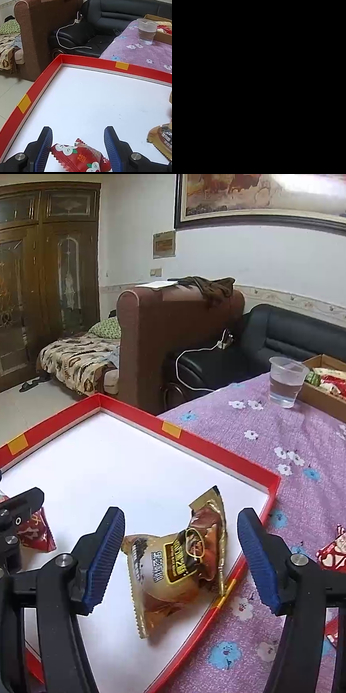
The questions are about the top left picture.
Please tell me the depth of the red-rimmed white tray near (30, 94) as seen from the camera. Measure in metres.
0.192 m.

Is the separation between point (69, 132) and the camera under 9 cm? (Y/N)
N.

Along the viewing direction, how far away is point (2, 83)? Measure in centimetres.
154.7 cm.

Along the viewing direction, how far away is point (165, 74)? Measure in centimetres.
24.2 cm.

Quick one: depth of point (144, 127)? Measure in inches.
7.0 in.

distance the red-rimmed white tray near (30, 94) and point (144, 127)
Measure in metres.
0.170 m.

